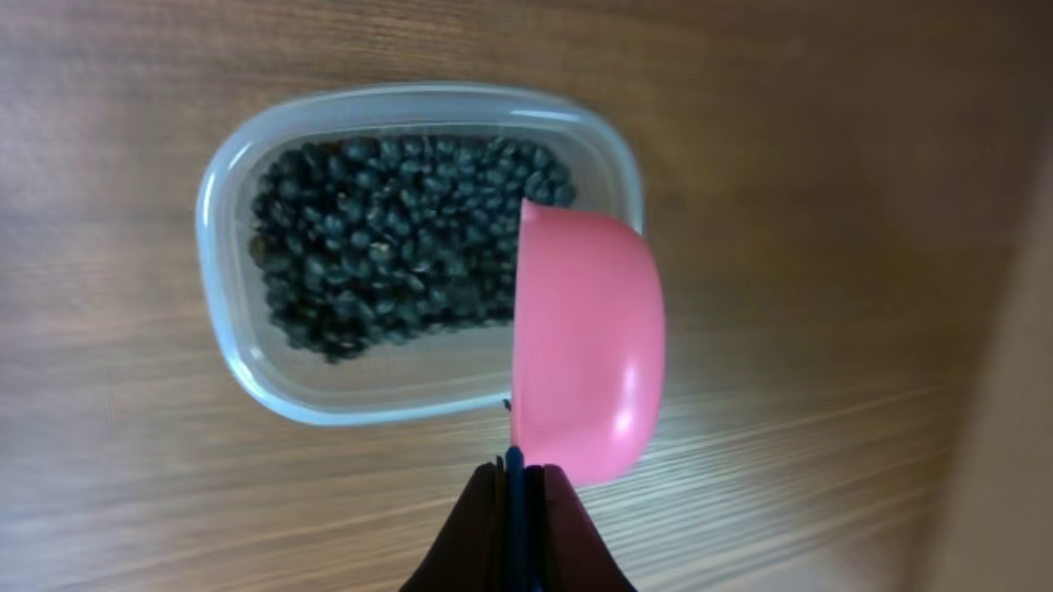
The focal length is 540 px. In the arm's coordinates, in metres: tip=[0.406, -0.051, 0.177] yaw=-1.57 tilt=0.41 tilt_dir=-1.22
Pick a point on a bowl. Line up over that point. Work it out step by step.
Bowl: pixel (364, 392)
Spot straight below the gripper: (390, 283)
Offset right in the picture ≈ -0.016 m
Offset up in the picture ≈ -0.037 m
Picture right, in the arm's axes = (cos(yaw), sin(yaw)) = (cos(-1.57), sin(-1.57)) = (0.001, -1.000)
Picture up, in the arm's axes = (-sin(yaw), cos(yaw)) = (1.000, 0.001)
Move = offset right × picture right + offset up × picture up = -0.016 × (0.001, -1.000) + (-0.037) × (1.000, 0.001) = (-0.037, 0.016) m
New position = tip + move = (0.406, -0.051) + (-0.037, 0.016) = (0.369, -0.035) m
Length of the move = √((-0.037)² + 0.016²) = 0.040 m
Lined up before moving (within 0.02 m)? 0.040 ≥ 0.02, so no
